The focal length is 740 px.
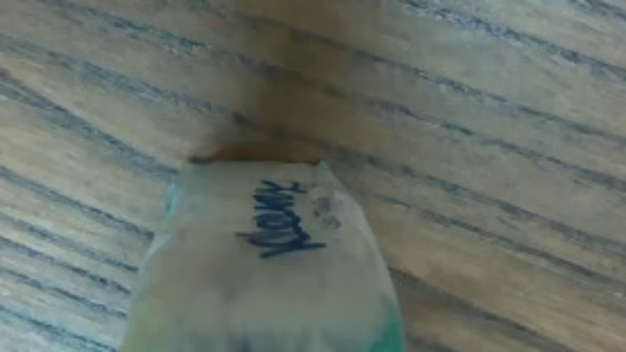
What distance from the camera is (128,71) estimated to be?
0.348 ft

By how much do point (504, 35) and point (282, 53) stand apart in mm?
31

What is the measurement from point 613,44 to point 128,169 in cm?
7.2

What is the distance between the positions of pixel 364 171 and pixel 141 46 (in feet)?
0.121

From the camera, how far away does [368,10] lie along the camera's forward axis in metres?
0.105

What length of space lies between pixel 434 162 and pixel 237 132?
0.096 feet

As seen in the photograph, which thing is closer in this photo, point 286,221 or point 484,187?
point 286,221

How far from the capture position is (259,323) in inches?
2.63

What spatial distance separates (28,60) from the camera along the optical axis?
106 mm

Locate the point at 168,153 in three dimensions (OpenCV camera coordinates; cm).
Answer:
(-2.1, -0.3, 10.9)

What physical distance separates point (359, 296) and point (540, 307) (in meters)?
0.055

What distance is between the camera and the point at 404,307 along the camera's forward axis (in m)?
0.115

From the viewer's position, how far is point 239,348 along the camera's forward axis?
0.217 feet

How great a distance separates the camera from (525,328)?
4.56 inches

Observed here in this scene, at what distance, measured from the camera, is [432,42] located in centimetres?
10.6

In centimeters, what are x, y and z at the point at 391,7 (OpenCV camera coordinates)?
(1.1, -2.3, 10.4)

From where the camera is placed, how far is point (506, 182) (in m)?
0.110

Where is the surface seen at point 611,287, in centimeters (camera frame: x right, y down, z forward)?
(4.6, 1.7, 11.4)

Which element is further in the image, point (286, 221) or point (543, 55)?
point (543, 55)

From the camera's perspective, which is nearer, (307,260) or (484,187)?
(307,260)
